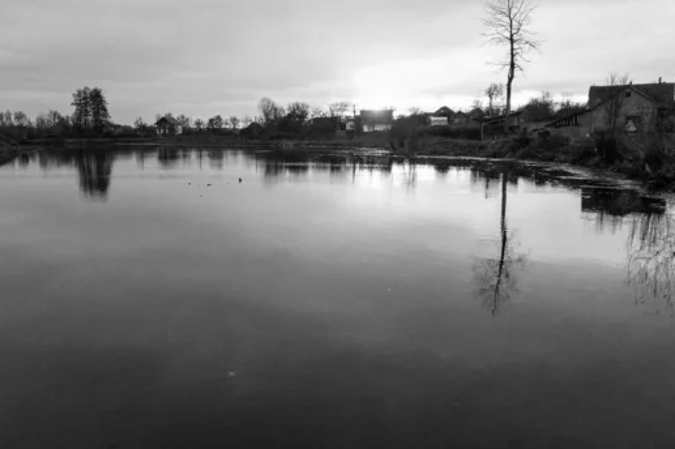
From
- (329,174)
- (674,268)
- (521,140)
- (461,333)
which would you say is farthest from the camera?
(521,140)

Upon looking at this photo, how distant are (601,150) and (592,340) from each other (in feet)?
91.9

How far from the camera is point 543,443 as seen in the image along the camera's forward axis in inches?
179

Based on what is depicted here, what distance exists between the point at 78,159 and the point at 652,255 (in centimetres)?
4413

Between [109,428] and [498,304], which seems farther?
[498,304]

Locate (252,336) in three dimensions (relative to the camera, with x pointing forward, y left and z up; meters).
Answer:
(6.72, 1.09, -1.43)

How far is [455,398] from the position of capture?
523 cm

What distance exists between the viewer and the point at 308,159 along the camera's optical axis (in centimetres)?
4748

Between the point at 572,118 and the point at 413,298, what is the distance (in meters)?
54.7

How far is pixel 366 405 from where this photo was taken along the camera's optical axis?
201 inches

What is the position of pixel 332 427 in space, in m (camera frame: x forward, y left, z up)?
(4.71, 0.05, -1.82)

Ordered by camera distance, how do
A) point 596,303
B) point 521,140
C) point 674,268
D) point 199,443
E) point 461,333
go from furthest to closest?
point 521,140, point 674,268, point 596,303, point 461,333, point 199,443

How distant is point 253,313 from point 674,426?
5036 millimetres

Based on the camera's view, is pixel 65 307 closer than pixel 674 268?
Yes

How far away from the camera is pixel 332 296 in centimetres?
833

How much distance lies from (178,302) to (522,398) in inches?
199

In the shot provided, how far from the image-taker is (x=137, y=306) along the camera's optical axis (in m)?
7.73

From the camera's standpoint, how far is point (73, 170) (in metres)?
33.0

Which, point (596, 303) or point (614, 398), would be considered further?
point (596, 303)

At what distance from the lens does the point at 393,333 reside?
6.88 meters

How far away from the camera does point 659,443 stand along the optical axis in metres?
4.58

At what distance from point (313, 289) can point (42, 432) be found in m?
4.82

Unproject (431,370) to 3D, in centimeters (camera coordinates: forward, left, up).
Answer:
(585, -104, -161)
